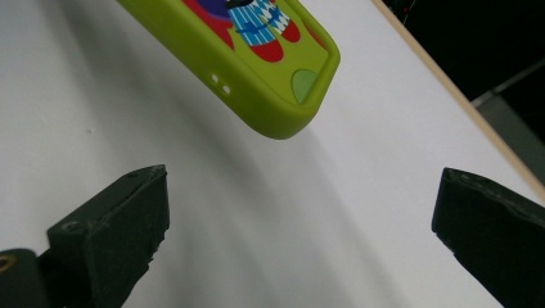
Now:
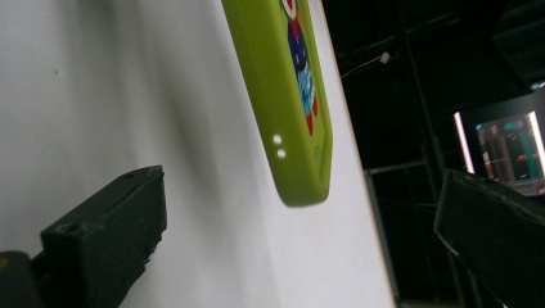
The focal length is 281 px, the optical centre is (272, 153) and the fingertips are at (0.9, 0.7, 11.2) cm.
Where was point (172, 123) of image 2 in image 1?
[196, 128]
